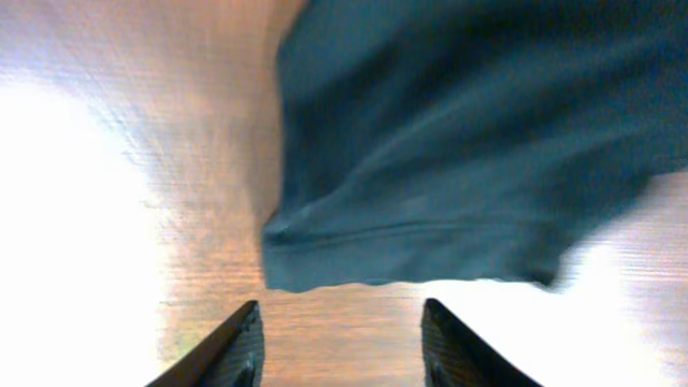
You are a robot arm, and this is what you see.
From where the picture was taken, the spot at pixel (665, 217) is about 13.9 cm away.
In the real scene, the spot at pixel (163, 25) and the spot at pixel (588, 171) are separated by 14.0 cm, point to point.
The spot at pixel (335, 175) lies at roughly 11.2 cm from the camera.
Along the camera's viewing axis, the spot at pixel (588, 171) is 12.3 cm out.
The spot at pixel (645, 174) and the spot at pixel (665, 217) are 2.9 cm apart.
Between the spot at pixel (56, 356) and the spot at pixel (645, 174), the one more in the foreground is the spot at pixel (645, 174).
